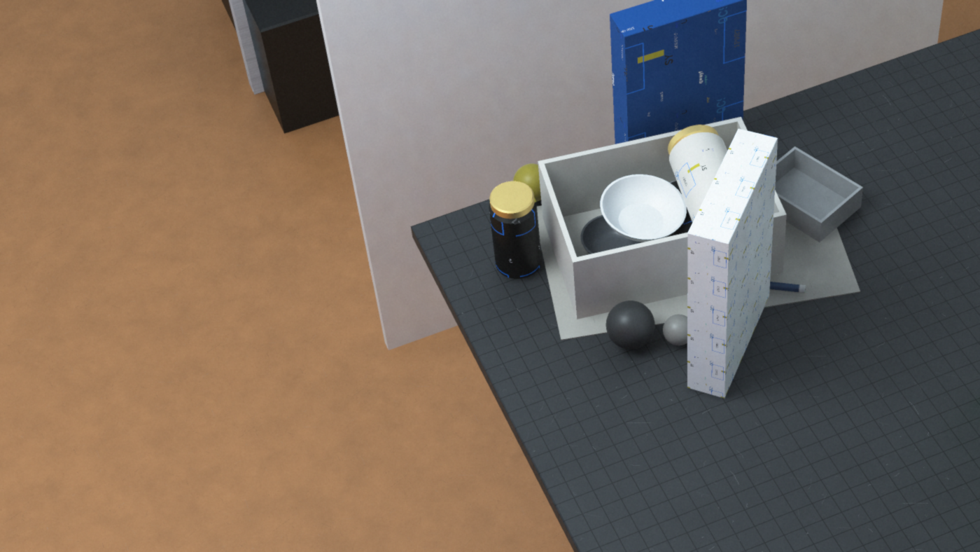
* **the ball located at (676, 329) camera range:** 2.43 meters
* **pixel (761, 504) distance from the ball located at (676, 329):** 0.28 meters
* **the jar located at (515, 230) camera range:** 2.48 meters
* **viewer distance to the bowl located at (642, 207):** 2.54 meters
* **pixel (843, 218) distance from lens:** 2.57 meters
* **pixel (619, 258) depth estimate:** 2.42 meters
